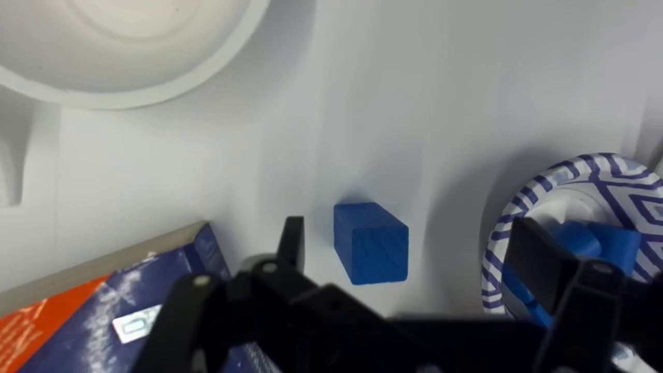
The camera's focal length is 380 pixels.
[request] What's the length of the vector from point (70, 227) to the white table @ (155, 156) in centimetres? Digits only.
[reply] 6.7
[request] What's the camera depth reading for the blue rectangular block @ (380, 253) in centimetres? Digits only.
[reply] 20.4
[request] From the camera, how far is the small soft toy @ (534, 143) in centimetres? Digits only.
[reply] Small soft toy not visible
